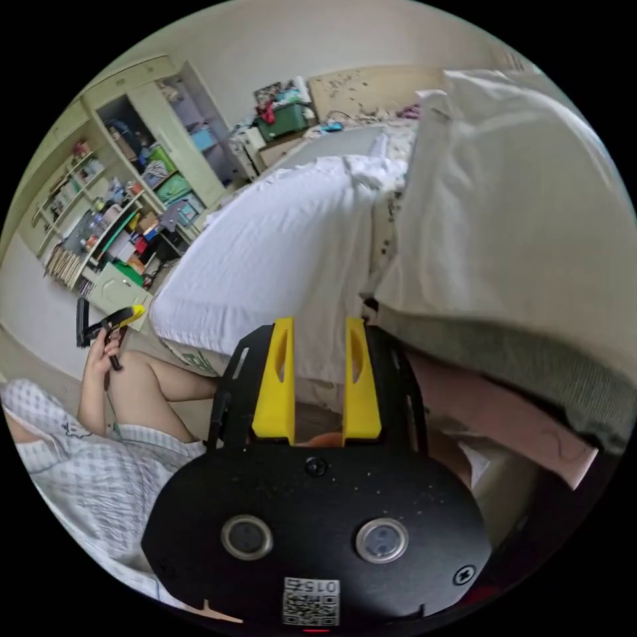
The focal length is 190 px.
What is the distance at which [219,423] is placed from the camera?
6.0 cm

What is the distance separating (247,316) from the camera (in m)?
0.281

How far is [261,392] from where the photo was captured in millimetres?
71

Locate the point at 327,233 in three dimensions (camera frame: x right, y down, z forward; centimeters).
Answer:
(1.5, -16.0, 31.6)

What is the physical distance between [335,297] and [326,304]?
0.015 m

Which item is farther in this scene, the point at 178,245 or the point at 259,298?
the point at 178,245

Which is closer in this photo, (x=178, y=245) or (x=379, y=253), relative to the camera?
(x=379, y=253)

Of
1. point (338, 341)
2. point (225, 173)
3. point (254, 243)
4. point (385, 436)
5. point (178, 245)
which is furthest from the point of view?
point (225, 173)

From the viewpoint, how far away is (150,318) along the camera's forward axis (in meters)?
0.412

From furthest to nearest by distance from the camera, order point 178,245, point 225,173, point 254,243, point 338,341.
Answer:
point 225,173
point 178,245
point 254,243
point 338,341

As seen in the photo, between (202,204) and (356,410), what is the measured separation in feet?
9.861

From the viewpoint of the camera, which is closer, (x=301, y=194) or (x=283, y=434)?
(x=283, y=434)

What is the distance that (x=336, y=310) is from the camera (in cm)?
23.7

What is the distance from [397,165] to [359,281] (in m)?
0.489

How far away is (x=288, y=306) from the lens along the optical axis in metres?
0.264

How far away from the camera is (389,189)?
36.1 cm

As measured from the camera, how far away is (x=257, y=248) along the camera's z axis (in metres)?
0.361

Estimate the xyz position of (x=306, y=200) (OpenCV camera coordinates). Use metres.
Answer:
(-0.032, -0.303, 0.409)

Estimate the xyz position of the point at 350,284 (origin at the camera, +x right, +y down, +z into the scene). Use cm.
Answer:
(4.2, -5.2, 25.1)

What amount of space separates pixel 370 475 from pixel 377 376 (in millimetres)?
42

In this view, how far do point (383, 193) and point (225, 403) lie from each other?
48.1cm

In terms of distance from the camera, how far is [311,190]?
43.4 centimetres

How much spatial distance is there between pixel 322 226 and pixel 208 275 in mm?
278
